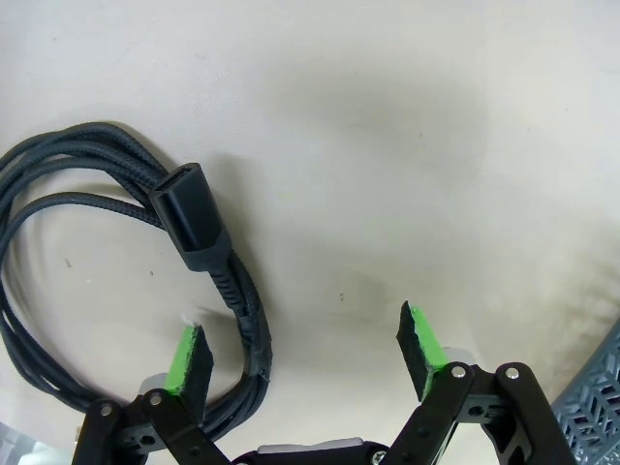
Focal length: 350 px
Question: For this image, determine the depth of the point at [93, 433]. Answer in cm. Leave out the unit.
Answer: 7.4

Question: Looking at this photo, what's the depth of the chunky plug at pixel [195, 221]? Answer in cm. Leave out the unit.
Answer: 9.9

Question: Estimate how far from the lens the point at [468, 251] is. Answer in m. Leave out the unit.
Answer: 0.148

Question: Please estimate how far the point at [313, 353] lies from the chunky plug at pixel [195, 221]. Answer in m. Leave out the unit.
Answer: 0.096

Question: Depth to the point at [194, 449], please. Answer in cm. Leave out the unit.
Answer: 7.5

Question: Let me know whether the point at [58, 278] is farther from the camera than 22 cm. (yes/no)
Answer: No

